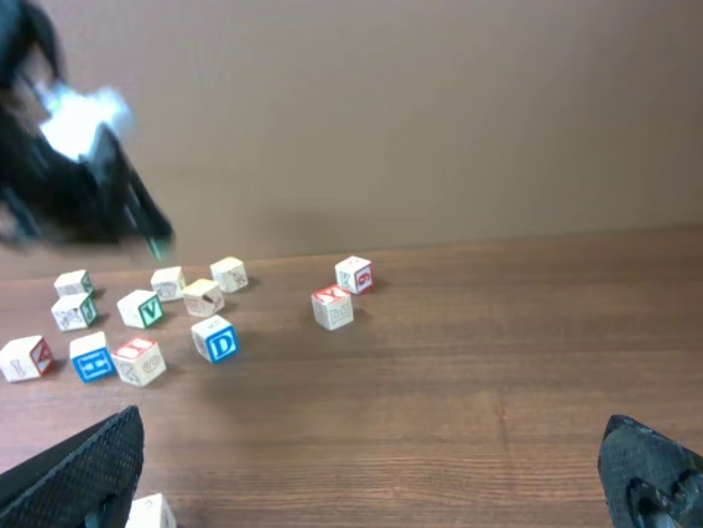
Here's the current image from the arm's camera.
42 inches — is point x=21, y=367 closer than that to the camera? yes
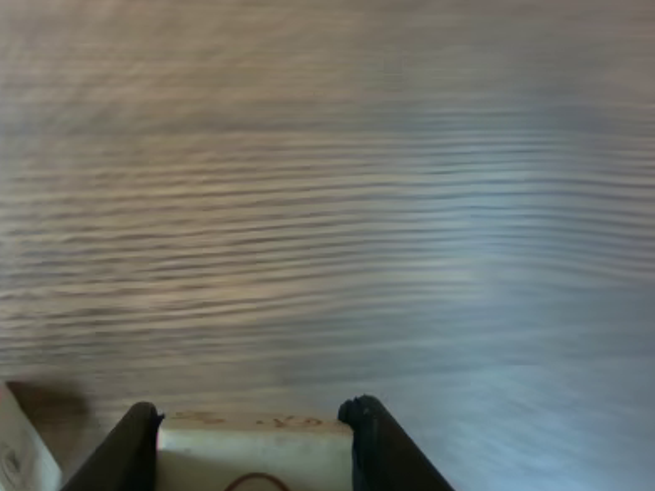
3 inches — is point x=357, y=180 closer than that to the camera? no
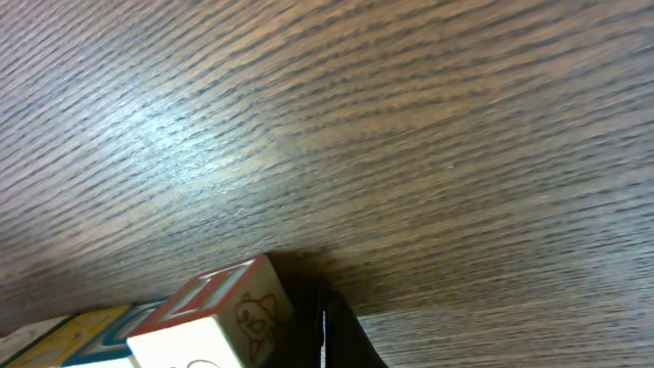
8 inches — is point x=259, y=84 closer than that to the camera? yes
